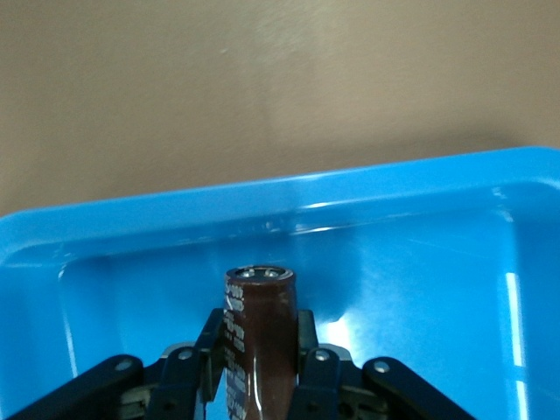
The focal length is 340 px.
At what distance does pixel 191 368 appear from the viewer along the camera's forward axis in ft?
0.361

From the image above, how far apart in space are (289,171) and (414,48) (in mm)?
81

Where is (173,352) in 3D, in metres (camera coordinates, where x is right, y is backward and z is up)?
(-0.039, -0.121, -0.050)

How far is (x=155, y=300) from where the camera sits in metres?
0.158

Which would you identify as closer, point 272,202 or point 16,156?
point 272,202

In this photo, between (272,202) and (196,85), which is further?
(196,85)

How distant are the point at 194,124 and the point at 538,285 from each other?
0.175 m

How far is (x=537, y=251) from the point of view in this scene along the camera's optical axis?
15.3 centimetres

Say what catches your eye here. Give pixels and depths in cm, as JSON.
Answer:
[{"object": "electrolytic capacitor", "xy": [260, 338], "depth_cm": 12.2}]

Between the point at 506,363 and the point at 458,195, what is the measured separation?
95mm

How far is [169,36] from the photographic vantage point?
0.153 m

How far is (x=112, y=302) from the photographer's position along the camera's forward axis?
157 mm

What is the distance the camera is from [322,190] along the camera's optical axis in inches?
5.00

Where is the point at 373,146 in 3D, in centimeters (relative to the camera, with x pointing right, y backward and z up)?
(4.2, -15.8, 3.1)

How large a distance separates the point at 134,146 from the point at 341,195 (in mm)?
98

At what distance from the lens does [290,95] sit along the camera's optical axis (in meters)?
0.156

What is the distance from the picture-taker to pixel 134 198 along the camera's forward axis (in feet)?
0.413
